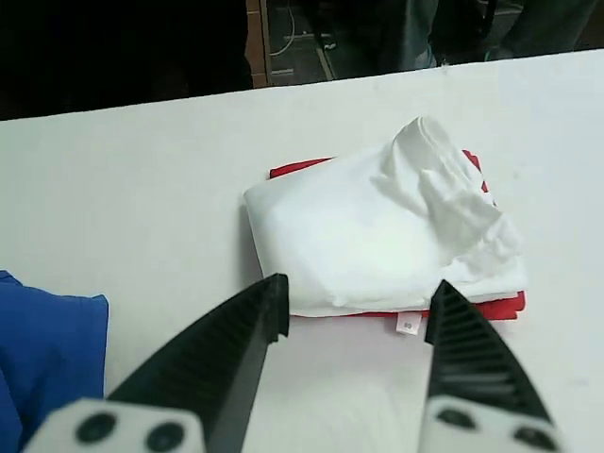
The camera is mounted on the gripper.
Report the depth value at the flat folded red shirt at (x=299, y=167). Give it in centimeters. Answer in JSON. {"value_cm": 34.3}
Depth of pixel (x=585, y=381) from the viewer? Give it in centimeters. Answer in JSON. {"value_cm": 25.9}
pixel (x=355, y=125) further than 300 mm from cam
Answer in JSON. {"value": true}
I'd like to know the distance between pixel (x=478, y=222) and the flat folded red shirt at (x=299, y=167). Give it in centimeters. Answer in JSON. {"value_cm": 14.6}
